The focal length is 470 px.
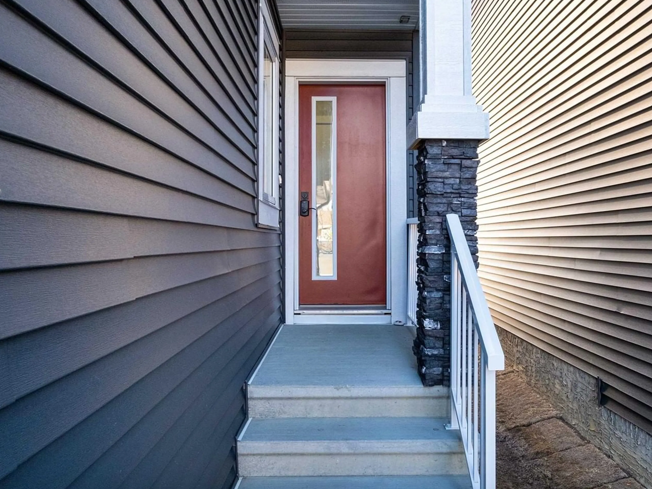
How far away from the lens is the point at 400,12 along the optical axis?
371 cm

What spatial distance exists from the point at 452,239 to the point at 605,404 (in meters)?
1.99

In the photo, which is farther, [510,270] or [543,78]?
[510,270]

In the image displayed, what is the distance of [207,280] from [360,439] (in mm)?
1012

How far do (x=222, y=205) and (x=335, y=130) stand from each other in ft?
7.37

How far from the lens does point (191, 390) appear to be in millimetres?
1602

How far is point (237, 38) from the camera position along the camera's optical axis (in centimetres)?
241

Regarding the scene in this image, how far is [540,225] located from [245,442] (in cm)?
325

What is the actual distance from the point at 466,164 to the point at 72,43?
1.83 m

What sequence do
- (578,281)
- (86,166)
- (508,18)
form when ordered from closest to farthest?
(86,166) < (578,281) < (508,18)

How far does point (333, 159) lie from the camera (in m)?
4.05

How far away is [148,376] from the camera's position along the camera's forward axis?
4.15 ft

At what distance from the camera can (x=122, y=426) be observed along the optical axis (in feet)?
3.69

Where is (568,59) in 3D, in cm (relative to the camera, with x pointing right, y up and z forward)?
(196, 150, 368)

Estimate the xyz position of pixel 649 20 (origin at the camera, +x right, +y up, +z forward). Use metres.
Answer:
(1.95, 1.35, 2.69)

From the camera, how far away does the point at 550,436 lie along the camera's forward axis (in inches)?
141

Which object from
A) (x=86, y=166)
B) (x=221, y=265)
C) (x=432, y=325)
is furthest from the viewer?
(x=432, y=325)

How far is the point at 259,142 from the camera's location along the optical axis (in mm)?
2830

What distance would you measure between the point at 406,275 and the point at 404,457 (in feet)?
6.64

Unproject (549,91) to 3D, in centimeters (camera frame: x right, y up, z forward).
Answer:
(197, 135, 402)

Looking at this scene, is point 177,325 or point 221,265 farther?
point 221,265

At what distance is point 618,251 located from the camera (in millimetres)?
3005

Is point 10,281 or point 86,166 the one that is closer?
point 10,281
